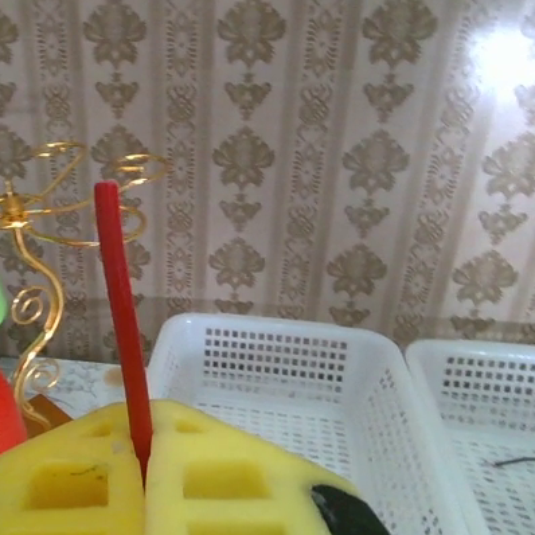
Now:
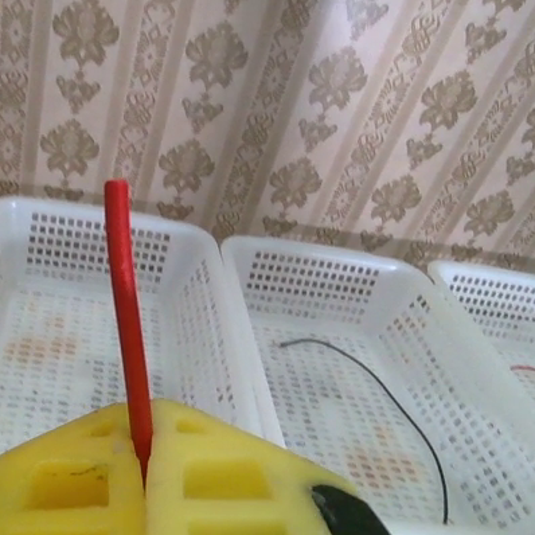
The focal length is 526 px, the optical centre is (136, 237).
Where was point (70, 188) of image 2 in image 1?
[240, 300]
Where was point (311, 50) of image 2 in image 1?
[480, 142]
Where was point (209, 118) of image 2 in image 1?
[375, 222]
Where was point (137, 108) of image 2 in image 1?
[299, 220]
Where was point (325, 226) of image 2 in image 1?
[532, 322]
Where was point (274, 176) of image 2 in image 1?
[458, 273]
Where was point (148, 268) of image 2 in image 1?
[327, 377]
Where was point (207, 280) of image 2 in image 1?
[394, 392]
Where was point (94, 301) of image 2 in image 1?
[274, 413]
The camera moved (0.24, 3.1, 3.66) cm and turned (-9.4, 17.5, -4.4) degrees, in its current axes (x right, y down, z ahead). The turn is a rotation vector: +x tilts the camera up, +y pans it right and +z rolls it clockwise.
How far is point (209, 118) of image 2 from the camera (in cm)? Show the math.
Same point in image 1: (375, 222)
Lens distortion: small
Without the rotation = (375, 222) rotated by (9.4, -17.5, 4.4) degrees = (206, 150)
Parallax in y = 150 - 118 = 32 px
Pixels from centre = 150 - 237 = -87 px
Depth = (focal length * move down - pixels from centre * move ahead) / parallax = (526 * 3.1 - (-87) * 3.66) / 32 = (1630.6 - (-318.42)) / 32 = 1949.02 / 32 = 60.9 cm
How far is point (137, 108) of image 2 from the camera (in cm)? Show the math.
Same point in image 1: (299, 220)
Lens distortion: small
Without the rotation = (299, 220) rotated by (9.4, -17.5, 4.4) degrees = (139, 141)
Parallax in y = 141 - 108 = 33 px
Pixels from centre = 141 - 237 = -96 px
Depth = (focal length * move down - pixels from centre * move ahead) / parallax = (526 * 3.1 - (-96) * 3.66) / 33 = (1630.6 - (-351.36)) / 33 = 1981.96 / 33 = 60.1 cm
